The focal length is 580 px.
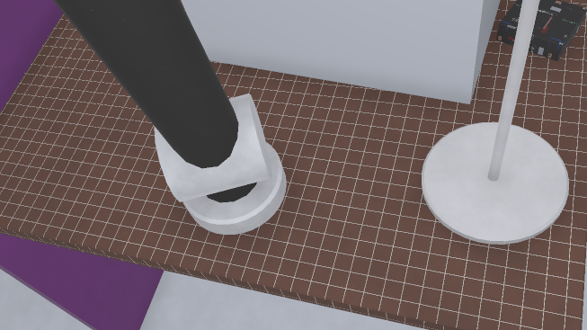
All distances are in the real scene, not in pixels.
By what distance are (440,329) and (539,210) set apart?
0.17 m

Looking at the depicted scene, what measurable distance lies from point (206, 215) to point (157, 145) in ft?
0.37

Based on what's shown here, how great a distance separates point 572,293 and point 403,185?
0.693ft

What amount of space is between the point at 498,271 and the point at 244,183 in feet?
0.94

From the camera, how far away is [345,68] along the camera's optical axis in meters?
0.77

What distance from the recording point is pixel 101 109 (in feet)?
2.80

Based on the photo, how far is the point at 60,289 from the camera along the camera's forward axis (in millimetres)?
1077

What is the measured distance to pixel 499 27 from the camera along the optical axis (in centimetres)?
77.0

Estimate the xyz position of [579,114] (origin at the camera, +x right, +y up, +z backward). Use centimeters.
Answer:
(34.0, 6.0, -70.7)

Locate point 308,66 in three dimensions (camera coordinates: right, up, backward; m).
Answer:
(0.020, 0.133, -0.794)

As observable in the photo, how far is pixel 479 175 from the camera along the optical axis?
2.197 feet

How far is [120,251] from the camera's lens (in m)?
0.71

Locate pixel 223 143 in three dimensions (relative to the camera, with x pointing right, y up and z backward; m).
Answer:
(-0.070, 0.021, -0.582)

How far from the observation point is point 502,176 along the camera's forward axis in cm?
66.4

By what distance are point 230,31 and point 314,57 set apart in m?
0.12

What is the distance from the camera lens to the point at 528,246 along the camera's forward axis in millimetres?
629

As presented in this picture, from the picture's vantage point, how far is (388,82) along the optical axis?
76.3 centimetres

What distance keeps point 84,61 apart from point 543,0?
26.26 inches
